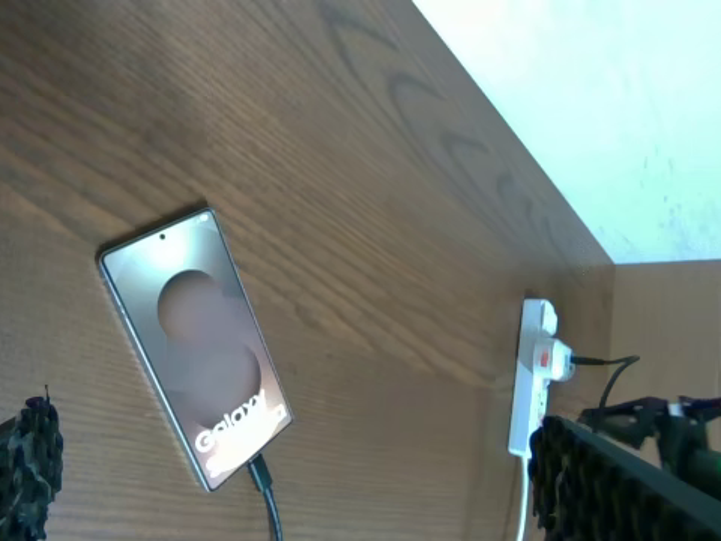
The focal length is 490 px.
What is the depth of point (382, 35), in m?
0.454
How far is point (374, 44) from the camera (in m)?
0.444
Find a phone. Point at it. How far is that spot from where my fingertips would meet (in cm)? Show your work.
Where the fingertips would meet: at (302, 444), depth ≈ 9.5 cm
Phone: at (171, 277), depth ≈ 28.3 cm
Ahead = object depth - fingertip depth = 28.3 - 9.5 = 18.8 cm
Right of the fingertips ≈ -7.7 cm
Down from the fingertips ≈ -3.0 cm
Distance = √(ahead² + right² + down²) = √(18.8² + (-7.7)² + (-3.0)²) = 20.5 cm
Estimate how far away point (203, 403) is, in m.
0.296
